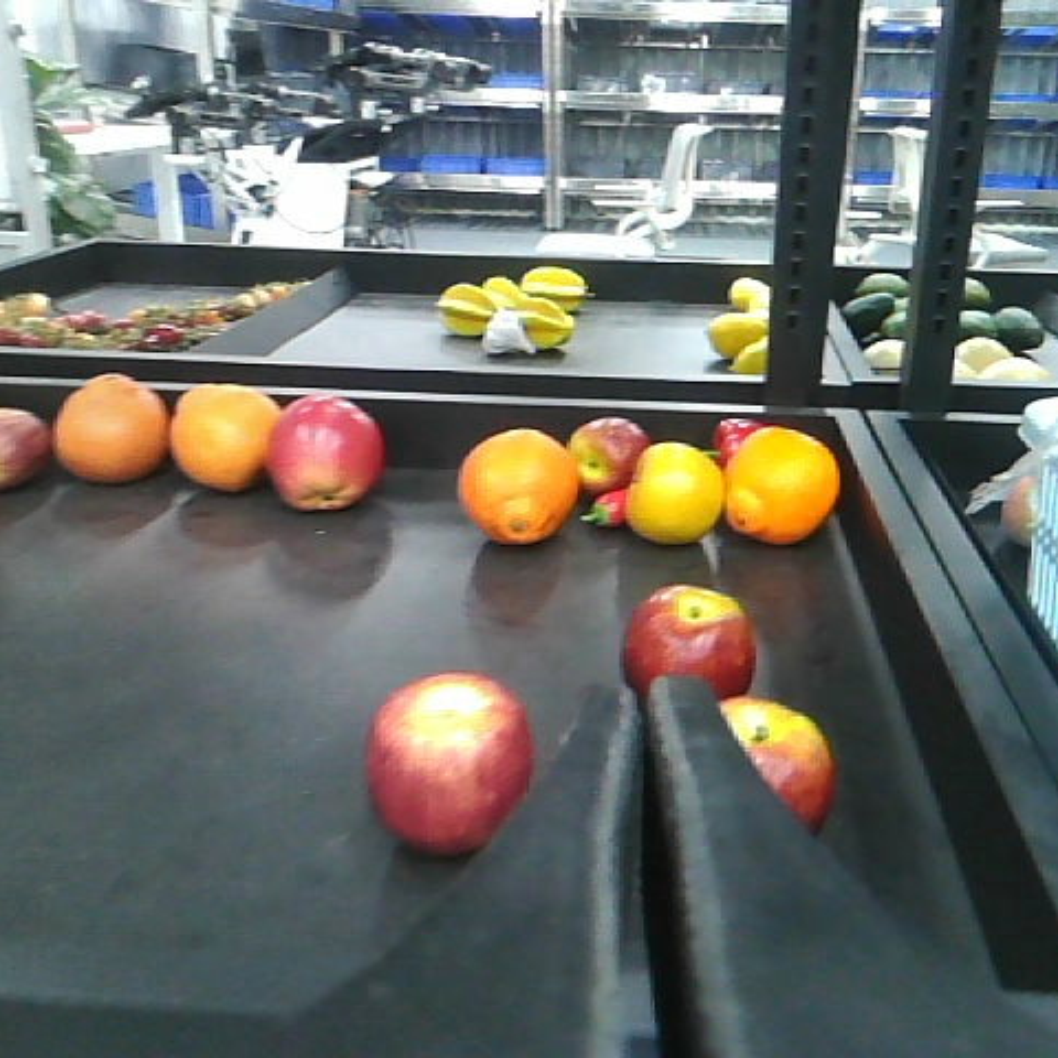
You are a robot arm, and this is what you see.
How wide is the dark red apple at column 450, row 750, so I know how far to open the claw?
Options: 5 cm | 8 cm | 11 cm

8 cm

